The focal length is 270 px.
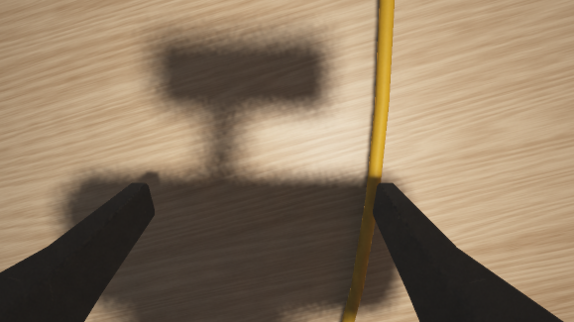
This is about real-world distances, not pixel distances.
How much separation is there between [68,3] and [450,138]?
18.3 centimetres

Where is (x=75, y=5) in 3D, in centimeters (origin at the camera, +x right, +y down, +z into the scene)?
(-9.5, -7.0, 12.4)

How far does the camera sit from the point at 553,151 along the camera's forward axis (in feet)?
0.414

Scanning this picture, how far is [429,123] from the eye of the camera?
0.414 ft

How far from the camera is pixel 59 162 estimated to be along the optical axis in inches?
5.33

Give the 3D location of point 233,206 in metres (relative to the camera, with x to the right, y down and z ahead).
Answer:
(-0.027, 0.023, 0.136)

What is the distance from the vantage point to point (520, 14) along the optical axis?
0.118 metres

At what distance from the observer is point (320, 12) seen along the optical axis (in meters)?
0.121

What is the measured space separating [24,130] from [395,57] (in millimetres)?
179

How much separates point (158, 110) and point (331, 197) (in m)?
0.093

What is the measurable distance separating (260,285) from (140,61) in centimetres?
12.4

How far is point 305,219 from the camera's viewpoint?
13.5 centimetres

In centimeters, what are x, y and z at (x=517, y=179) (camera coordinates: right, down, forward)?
(10.7, 0.9, 12.9)

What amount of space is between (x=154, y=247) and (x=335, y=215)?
0.094 metres

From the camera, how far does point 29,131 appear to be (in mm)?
133

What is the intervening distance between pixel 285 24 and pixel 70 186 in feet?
0.431

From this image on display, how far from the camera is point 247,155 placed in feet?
0.431

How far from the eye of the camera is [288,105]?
0.127m
